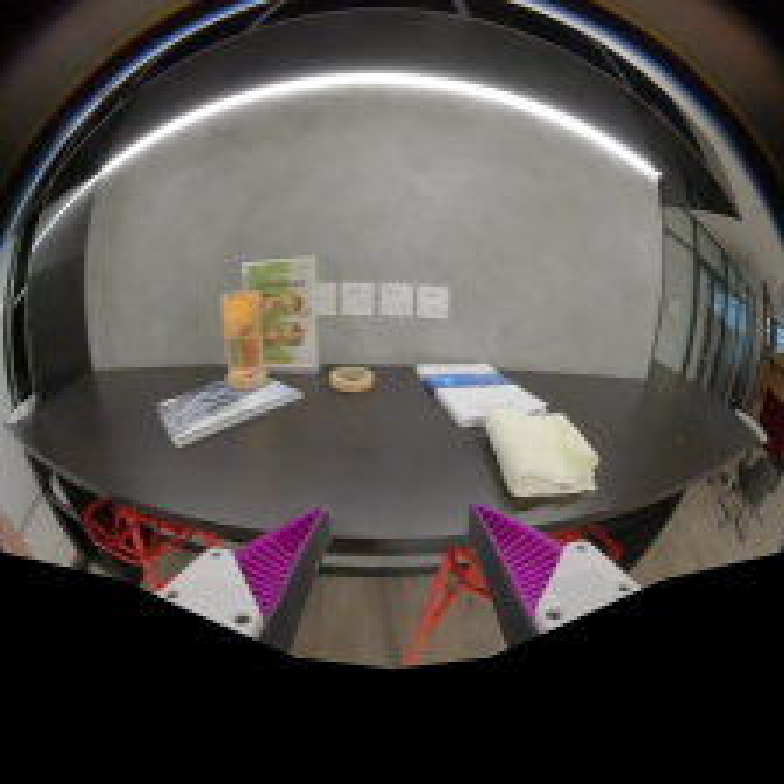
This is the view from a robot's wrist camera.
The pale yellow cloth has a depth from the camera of 41.5 cm.
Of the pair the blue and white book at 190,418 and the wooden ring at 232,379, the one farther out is the wooden ring.
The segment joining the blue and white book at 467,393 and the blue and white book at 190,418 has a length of 59.8 cm.
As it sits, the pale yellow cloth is 5.1 cm tall.
